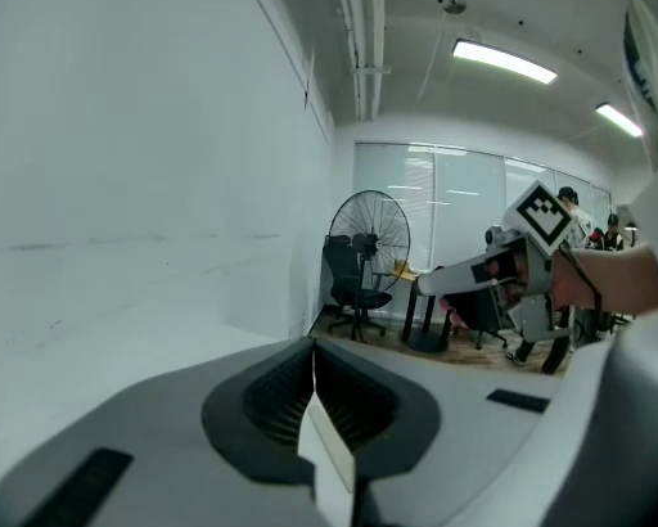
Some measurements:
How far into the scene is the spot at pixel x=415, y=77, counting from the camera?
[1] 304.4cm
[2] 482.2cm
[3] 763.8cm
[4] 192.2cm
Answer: 4
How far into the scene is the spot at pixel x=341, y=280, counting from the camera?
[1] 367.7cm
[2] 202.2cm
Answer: 2
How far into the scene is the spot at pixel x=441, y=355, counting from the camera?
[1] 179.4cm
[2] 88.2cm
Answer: 1
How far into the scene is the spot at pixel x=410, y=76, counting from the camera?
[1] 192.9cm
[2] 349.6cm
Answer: 1
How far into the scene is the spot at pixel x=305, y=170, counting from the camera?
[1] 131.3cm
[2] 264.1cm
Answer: 1
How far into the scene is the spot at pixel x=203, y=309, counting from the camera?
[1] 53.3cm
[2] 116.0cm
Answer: 1
